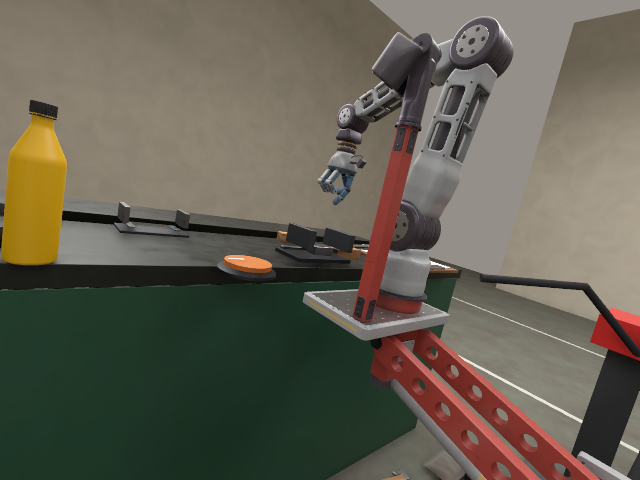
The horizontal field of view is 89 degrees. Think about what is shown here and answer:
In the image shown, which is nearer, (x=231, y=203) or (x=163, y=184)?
(x=163, y=184)

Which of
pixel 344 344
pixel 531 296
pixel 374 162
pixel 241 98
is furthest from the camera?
pixel 374 162

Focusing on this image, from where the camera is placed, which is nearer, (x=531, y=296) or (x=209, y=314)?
(x=209, y=314)

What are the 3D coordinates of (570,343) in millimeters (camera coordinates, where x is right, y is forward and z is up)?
(2902, 3752, -1199)

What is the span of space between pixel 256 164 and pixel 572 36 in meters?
6.126

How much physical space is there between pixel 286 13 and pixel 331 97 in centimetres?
166.9

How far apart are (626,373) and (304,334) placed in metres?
1.291

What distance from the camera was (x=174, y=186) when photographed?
203.89 inches

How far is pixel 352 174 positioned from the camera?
1017 millimetres

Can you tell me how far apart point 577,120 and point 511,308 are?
3586 mm

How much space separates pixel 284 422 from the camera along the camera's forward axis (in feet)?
3.372

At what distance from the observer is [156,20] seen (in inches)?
177.49

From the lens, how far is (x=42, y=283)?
553mm

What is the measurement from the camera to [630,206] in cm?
508.5

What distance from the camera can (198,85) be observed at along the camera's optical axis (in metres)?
5.048

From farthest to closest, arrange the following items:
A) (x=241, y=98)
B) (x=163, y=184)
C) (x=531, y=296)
(x=531, y=296), (x=241, y=98), (x=163, y=184)

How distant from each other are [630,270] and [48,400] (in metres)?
6.937

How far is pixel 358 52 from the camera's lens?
22.548 ft

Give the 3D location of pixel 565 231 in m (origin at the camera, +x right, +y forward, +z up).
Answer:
(4.308, 5.683, 0.149)

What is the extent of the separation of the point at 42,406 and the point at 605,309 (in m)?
1.613

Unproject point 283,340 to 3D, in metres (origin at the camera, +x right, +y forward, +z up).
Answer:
(-0.106, 0.940, -0.292)

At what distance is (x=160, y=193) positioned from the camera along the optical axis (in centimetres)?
507.2

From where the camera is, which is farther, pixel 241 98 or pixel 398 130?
pixel 241 98
